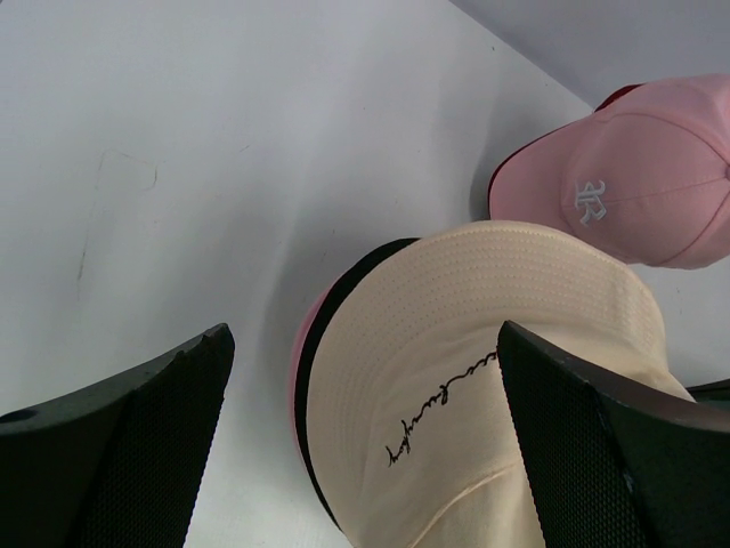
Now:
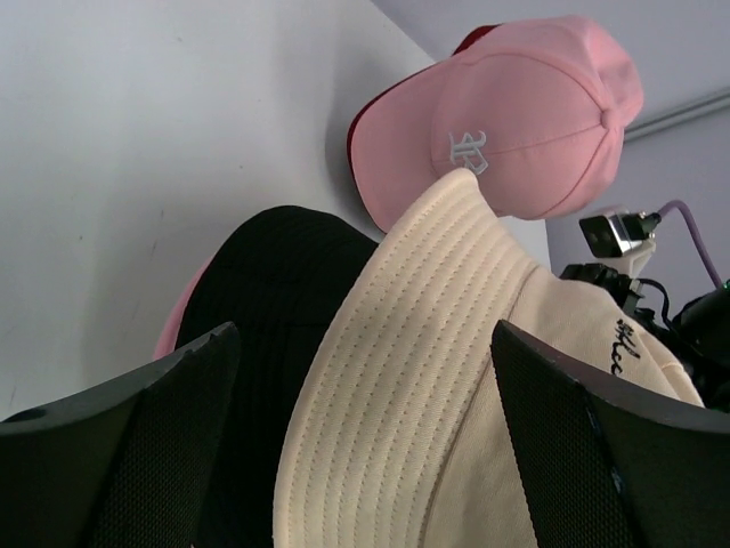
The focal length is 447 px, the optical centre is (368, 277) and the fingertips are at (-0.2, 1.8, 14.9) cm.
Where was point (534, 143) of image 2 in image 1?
[650, 193]
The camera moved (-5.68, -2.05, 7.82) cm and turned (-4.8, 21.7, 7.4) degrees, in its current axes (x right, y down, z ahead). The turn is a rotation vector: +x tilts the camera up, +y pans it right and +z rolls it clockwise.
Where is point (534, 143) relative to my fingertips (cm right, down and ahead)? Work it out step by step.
In image 1: (650, 193)
Lens distortion: small
With the camera's turn undone = (650, 193) rotated by (4.8, -21.7, -7.4) degrees = (442, 146)
Parallax in x = 442 - 534 = -92 px
Pixels from centre = 442 - 368 = 74 px
Depth = (focal length × move right - pixels from centre × move ahead) / parallax = (447 × (-5.68) - 74 × 7.82) / (-92) = (-2538.96 - 578.68) / (-92) = -3117.64 / (-92) = 33.9 cm
Right of the camera = (x - centre x) × depth / focal length = (534 - 368) × 33.9 / 447 = 12.6 cm
Down from the camera = (y - centre y) × depth / focal length = (143 - 277) × 33.9 / 447 = -10.2 cm
Offset = (right, down, depth) - fingertips = (12.6, -10.2, 33.9) - (-0.2, 1.8, 14.9) = (12.8, -12.0, 19.0) cm
Between the fingers? no
